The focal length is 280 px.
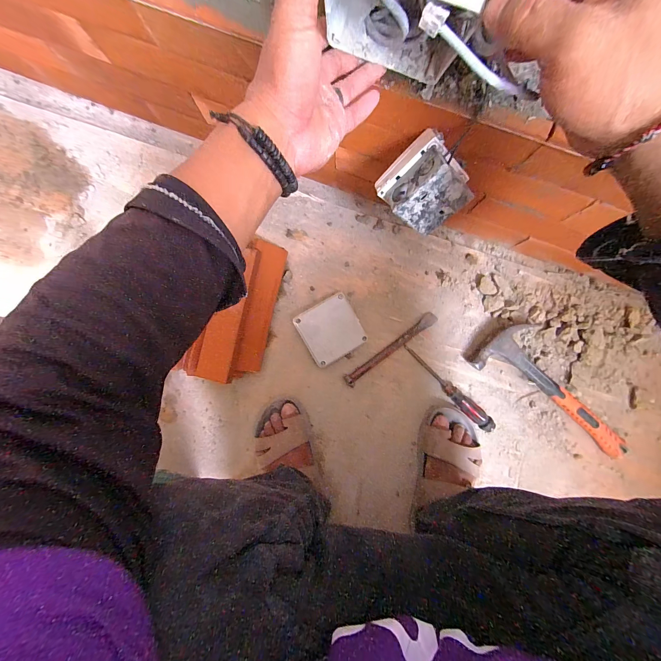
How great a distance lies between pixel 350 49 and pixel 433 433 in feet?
1.758

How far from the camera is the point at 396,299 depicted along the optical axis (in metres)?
0.508

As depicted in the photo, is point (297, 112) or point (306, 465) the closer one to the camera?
point (297, 112)

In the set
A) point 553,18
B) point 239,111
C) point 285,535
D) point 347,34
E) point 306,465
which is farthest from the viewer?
point 306,465

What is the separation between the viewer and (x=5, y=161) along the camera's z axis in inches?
20.52

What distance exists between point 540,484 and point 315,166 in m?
0.666

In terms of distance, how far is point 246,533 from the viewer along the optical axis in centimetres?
35.0

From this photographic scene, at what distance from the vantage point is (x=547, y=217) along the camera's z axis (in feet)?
1.368

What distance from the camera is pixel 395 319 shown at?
20.07 inches

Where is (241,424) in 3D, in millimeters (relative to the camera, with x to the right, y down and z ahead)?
(-169, 178, 526)

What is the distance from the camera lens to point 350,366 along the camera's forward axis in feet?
1.691

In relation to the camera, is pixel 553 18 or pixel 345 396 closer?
pixel 553 18

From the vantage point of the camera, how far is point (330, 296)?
20.32 inches

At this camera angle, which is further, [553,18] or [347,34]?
[347,34]

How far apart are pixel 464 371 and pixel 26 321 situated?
0.566m

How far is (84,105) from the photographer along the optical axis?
1.759ft

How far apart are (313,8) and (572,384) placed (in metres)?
0.648

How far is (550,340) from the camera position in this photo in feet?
1.670

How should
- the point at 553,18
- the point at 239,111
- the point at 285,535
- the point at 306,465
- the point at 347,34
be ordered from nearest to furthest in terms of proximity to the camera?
the point at 553,18 → the point at 239,111 → the point at 347,34 → the point at 285,535 → the point at 306,465

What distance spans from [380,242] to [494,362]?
309 mm

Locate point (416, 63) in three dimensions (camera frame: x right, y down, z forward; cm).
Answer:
(7.7, -24.0, 24.8)

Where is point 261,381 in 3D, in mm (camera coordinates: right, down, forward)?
(-130, 95, 518)

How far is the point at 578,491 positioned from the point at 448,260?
50.7 centimetres
